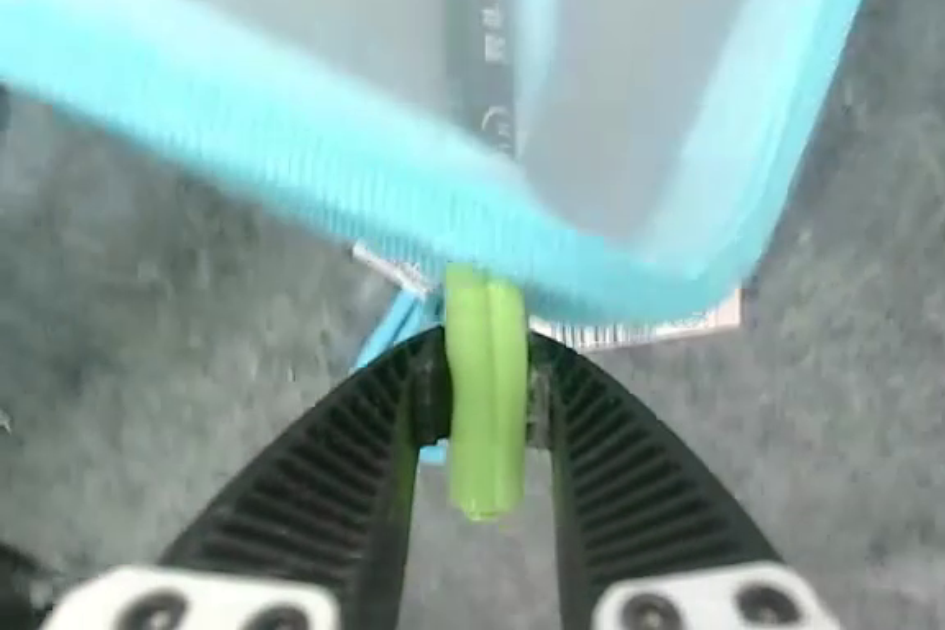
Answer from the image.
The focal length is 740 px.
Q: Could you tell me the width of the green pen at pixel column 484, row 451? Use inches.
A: 0.5 in.
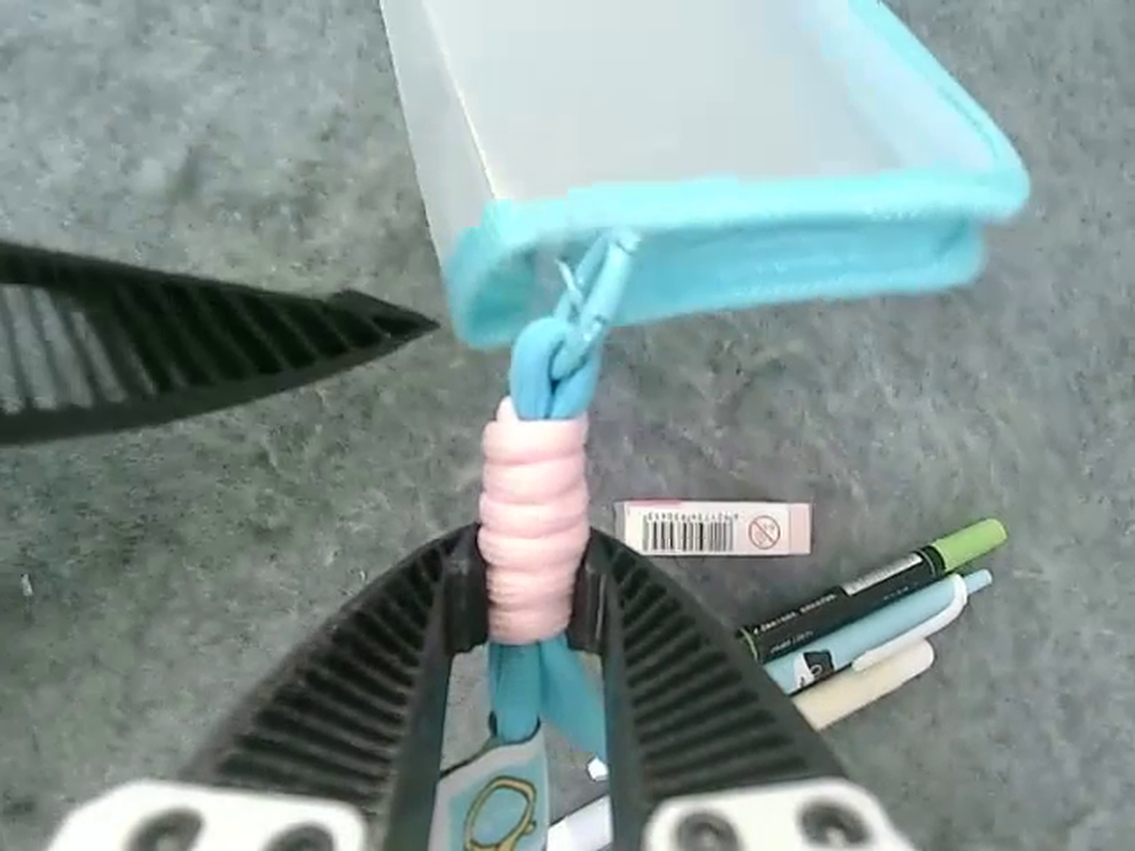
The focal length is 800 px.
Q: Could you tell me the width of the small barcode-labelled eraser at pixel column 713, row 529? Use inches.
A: 0.6 in.
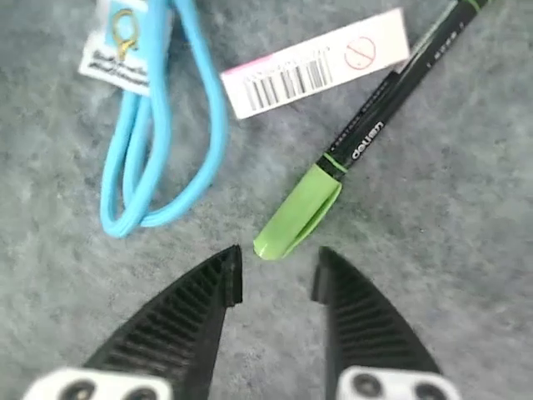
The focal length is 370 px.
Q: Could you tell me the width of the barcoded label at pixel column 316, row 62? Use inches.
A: 0.6 in.
